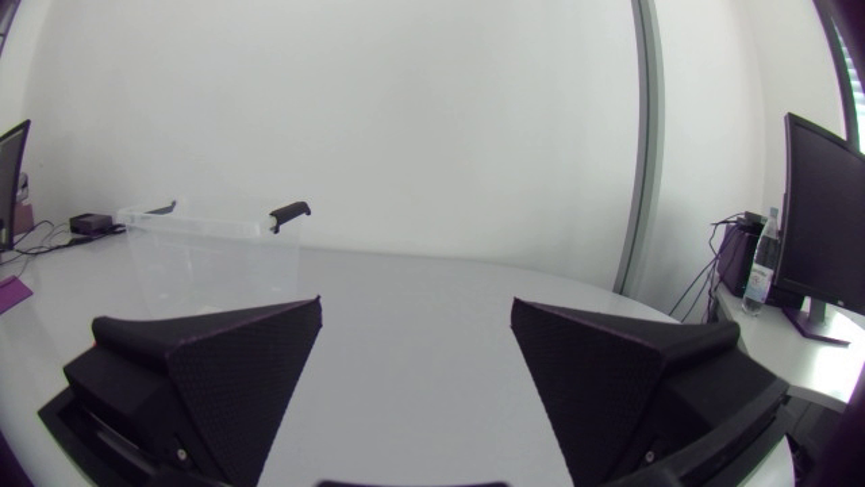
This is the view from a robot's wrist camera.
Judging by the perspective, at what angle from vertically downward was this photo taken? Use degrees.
about 75 deg

